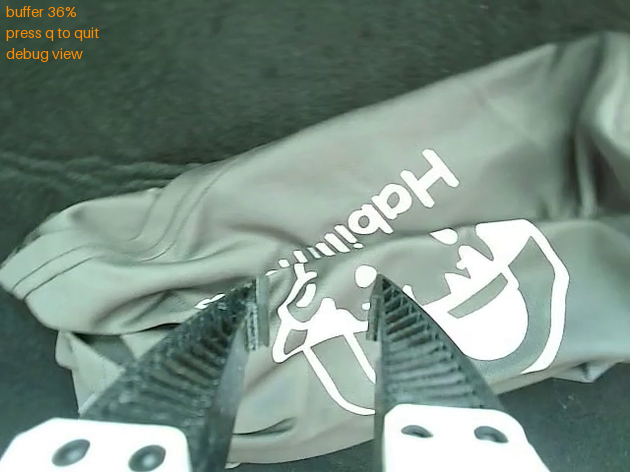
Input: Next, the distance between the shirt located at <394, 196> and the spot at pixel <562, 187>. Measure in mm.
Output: 80
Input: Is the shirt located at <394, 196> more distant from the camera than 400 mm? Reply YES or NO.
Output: NO.
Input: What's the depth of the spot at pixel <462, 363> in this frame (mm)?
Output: 96
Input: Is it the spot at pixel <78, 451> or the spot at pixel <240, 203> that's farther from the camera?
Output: spot at pixel <240, 203>
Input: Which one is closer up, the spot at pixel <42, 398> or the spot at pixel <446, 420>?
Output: spot at pixel <446, 420>
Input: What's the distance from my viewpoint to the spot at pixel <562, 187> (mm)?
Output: 211
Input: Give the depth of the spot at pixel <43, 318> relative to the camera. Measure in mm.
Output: 206
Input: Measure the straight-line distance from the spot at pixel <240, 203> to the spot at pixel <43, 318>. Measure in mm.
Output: 105
